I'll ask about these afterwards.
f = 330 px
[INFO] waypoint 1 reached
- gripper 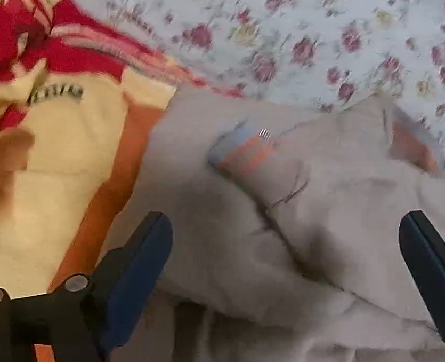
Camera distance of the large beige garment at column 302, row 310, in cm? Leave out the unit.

17

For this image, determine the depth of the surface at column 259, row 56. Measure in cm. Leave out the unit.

33

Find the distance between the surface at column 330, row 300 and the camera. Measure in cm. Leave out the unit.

18

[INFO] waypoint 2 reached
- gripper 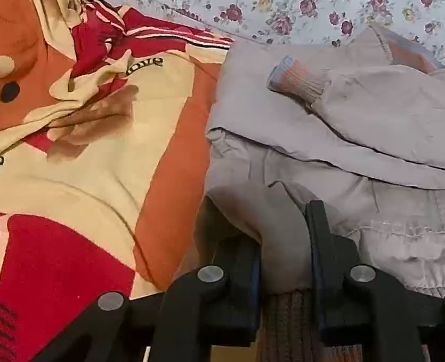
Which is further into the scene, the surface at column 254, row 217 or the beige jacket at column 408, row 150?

beige jacket at column 408, row 150

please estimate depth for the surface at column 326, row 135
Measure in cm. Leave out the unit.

30

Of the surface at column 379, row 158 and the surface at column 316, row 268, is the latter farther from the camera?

no

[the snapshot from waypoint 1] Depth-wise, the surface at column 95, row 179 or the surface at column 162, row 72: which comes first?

surface at column 95, row 179

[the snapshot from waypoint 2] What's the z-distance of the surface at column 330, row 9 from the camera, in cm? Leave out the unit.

42

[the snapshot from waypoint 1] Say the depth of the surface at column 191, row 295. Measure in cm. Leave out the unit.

16

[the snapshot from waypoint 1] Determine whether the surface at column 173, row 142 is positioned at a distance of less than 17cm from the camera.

no

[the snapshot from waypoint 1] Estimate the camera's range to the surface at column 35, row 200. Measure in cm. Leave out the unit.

18

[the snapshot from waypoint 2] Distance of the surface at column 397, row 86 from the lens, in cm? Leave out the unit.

32

